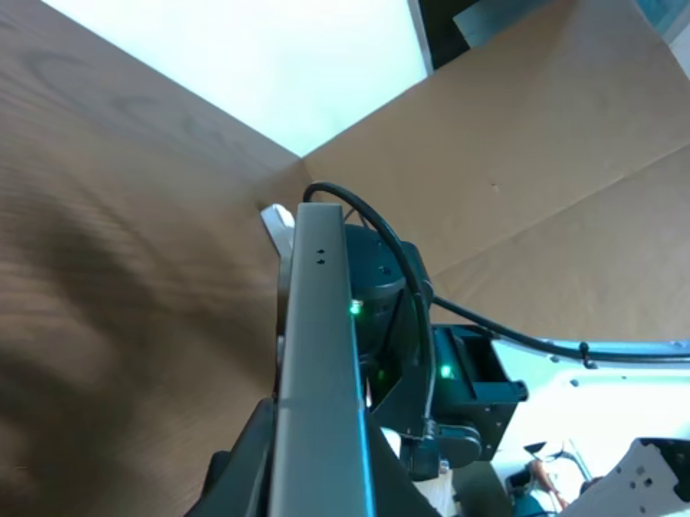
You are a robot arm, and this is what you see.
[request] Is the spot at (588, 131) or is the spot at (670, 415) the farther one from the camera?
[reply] Of the spot at (588, 131) and the spot at (670, 415), the one with the larger depth is the spot at (588, 131).
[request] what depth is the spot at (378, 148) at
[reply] Relative to the camera, the spot at (378, 148) sits at a depth of 106.5 cm.
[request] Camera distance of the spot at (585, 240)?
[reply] From where the picture was taken, the spot at (585, 240) is about 90.4 cm away.
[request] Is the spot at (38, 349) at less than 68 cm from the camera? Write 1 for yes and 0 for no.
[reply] 1
